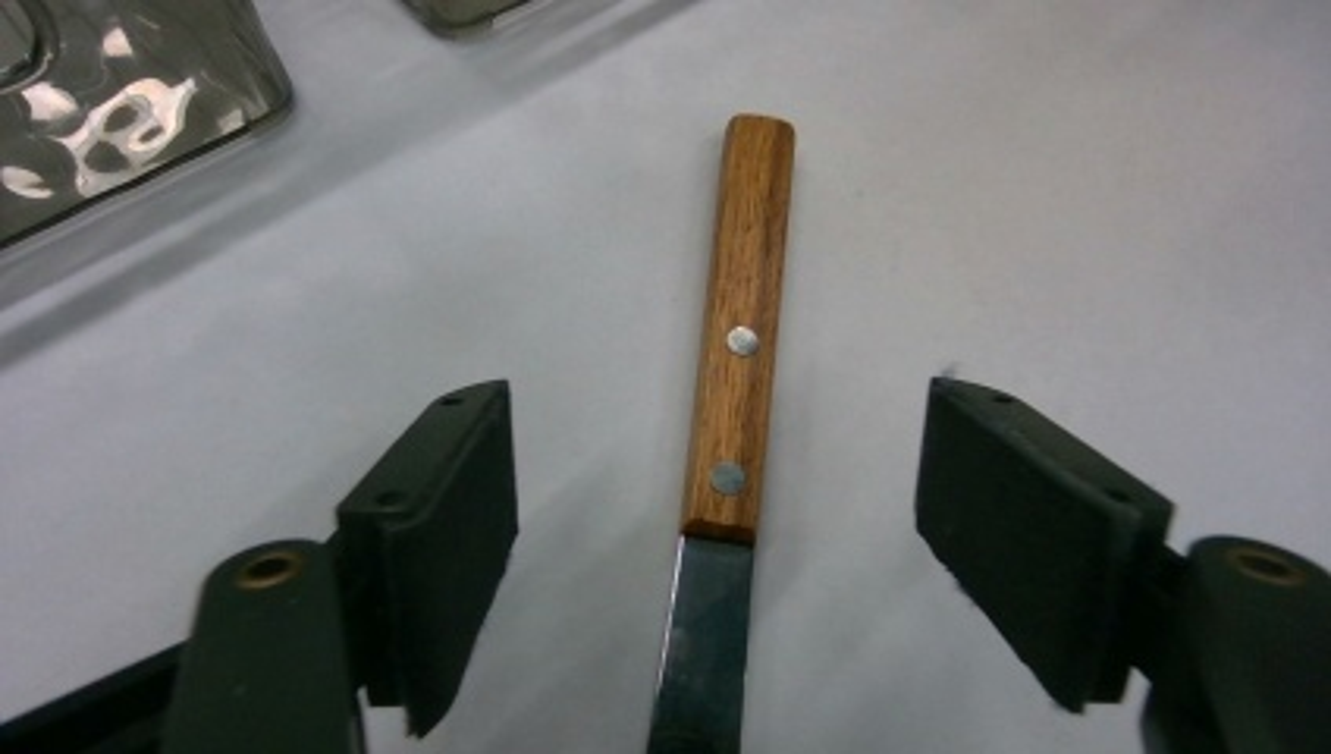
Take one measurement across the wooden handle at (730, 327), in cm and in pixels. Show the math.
Actual span ~ 1.4 cm
Opposite edges: (704, 325), (776, 332)
Span in the image = sqrt((776 - 704)**2 + (332 - 325)**2) = 72 px
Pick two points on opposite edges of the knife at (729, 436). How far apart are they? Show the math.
Actual span ~ 1.3 cm
Opposite edges: (691, 432), (763, 441)
Span in the image = sqrt((763 - 691)**2 + (441 - 432)**2) = 73 px
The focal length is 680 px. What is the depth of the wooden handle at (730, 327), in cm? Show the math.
Depth = focal length * actual span / span in the image = 680 * 1.4 / 72 = 13.2 cm
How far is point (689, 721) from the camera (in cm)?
10.7
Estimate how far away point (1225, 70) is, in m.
0.20
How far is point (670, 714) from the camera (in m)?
0.11
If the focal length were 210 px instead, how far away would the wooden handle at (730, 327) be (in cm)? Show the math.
Depth = focal length * actual span / span in the image = 210 * 1.4 / 72 = 4.1 cm
